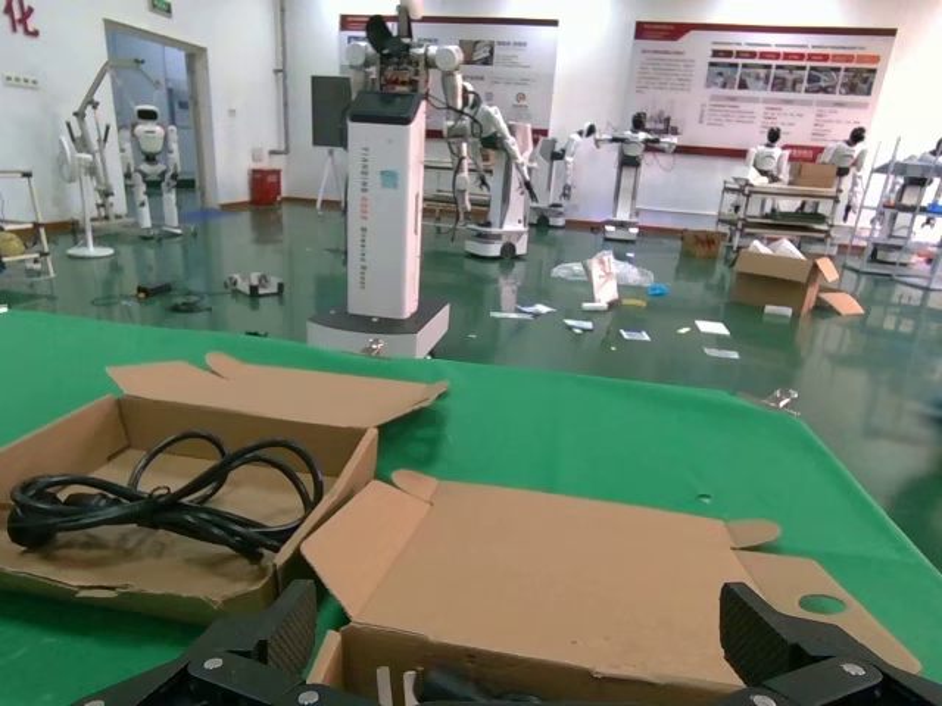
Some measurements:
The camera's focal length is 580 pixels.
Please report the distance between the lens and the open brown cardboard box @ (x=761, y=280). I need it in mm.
4380
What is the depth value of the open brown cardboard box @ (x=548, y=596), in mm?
343
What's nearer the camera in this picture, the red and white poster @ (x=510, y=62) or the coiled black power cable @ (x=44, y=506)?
coiled black power cable
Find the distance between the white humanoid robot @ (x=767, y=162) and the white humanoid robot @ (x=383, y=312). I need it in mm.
5047
